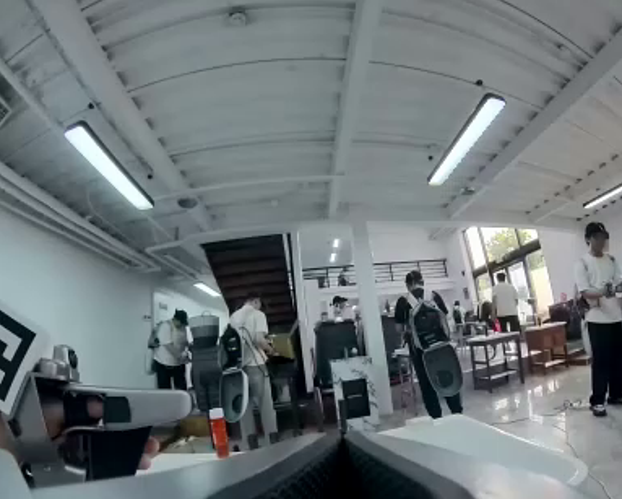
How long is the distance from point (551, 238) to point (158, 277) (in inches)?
371.32

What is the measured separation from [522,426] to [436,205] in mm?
3677

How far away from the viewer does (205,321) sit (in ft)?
11.050

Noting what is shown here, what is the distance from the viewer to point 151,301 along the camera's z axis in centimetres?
461.1

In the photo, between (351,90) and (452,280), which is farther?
(452,280)

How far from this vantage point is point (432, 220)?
13.308ft

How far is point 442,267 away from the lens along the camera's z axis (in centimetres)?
627.2

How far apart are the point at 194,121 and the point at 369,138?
184.2cm

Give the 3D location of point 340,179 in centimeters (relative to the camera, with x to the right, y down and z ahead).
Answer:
(35.1, -87.1, 305.7)

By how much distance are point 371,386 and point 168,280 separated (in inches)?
185.74

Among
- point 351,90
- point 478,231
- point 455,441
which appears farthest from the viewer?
point 478,231

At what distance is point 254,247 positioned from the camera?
4.544 metres

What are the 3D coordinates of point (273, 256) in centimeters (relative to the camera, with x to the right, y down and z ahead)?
(-69.7, 11.2, 462.3)

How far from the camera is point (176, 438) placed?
262.5 centimetres

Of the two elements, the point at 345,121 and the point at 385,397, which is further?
the point at 385,397

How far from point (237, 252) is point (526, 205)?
578.7 cm

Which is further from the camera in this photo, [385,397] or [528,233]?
[528,233]

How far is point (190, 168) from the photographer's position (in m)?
2.884

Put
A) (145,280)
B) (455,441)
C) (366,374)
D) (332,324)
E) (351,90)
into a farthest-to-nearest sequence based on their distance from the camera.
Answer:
(145,280), (332,324), (366,374), (351,90), (455,441)

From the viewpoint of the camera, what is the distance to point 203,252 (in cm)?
439.6

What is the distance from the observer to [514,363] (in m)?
3.269

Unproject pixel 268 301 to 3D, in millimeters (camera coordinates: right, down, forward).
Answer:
(-857, 1020, 4838)

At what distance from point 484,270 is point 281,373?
5.581 m
